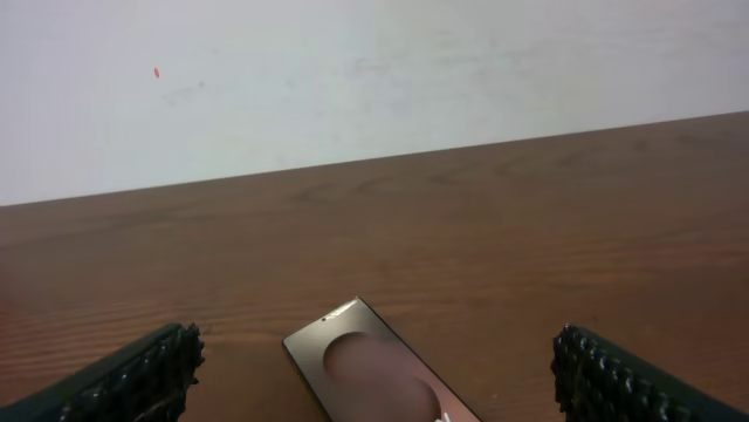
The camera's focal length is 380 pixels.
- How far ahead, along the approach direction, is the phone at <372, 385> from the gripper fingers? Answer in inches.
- Around 4.6in
